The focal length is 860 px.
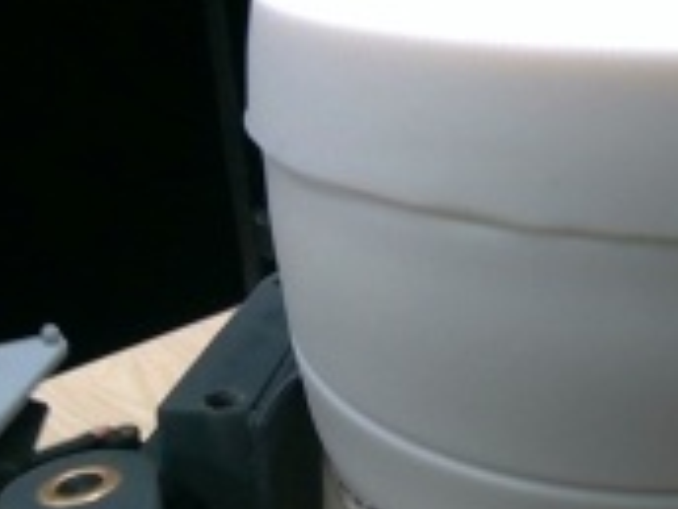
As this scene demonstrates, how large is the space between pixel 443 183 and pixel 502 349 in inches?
0.47

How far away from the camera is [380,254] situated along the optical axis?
0.060 meters

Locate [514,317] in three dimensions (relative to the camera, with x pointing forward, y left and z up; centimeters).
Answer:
(5.5, -1.2, -0.4)

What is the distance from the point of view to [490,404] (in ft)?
0.195

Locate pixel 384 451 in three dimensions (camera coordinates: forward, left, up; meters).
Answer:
(0.068, -0.004, -0.016)

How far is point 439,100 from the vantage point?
0.052m

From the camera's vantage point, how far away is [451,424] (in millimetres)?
62

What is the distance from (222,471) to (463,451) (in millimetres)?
25

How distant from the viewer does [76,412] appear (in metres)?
0.564

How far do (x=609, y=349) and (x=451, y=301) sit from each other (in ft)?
0.036

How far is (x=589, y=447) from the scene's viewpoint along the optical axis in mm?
58

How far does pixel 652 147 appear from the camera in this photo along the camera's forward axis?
4.8 centimetres

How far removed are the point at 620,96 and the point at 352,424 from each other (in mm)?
35

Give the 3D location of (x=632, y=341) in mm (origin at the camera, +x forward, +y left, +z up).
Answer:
(53, -19, -6)

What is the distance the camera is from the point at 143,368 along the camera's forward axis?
604 millimetres

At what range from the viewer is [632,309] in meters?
0.052
